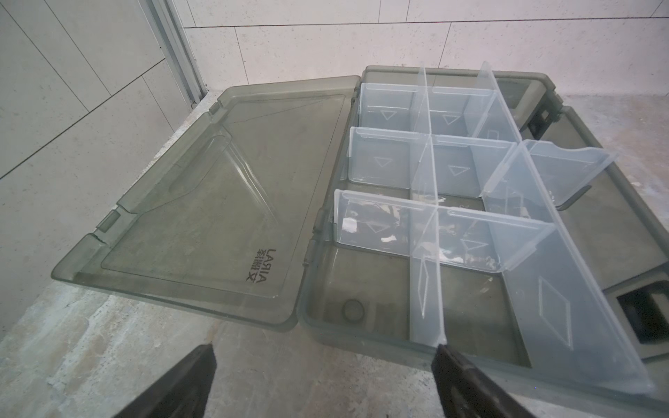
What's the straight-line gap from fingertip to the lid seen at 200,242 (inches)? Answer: My estimate: 6.2 in.
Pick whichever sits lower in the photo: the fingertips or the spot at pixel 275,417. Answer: The spot at pixel 275,417 is lower in the photo.
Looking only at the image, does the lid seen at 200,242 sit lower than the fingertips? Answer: No.
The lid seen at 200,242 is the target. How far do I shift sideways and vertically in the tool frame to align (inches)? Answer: The gripper should go 4.2 in left and 0.8 in down.
